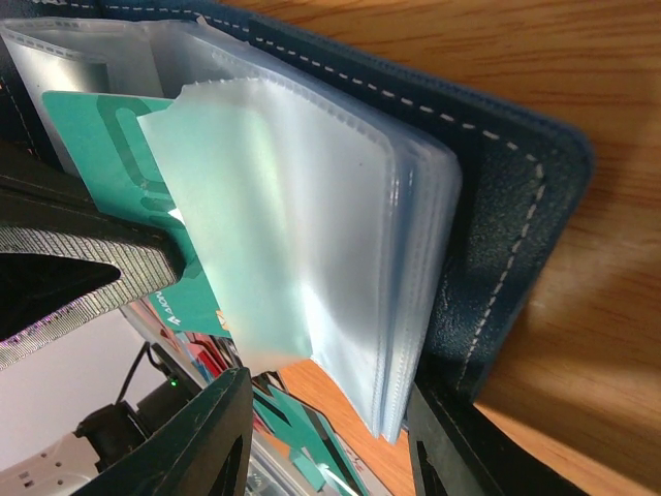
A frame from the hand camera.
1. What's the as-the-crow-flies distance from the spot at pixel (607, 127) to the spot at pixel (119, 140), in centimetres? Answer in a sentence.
From the spot at pixel (607, 127) to the spot at pixel (119, 140) it is 9 cm.
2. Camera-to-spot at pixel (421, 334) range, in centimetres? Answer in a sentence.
The distance from the camera to the spot at pixel (421, 334) is 8 cm.
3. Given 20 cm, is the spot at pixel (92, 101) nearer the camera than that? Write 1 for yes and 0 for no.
1
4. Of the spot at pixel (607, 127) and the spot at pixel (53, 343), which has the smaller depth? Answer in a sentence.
Depth-wise, of the spot at pixel (607, 127) and the spot at pixel (53, 343), the nearer is the spot at pixel (607, 127).
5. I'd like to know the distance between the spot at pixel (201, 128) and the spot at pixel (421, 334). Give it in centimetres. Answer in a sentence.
Measured in 3D, the distance from the spot at pixel (201, 128) to the spot at pixel (421, 334) is 6 cm.
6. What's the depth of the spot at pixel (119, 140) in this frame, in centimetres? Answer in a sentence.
From the lens, the spot at pixel (119, 140) is about 9 cm away.
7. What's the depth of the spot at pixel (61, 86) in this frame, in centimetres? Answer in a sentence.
The range from the camera to the spot at pixel (61, 86) is 9 cm.
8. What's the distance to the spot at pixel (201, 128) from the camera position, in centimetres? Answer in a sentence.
The range from the camera to the spot at pixel (201, 128) is 8 cm.
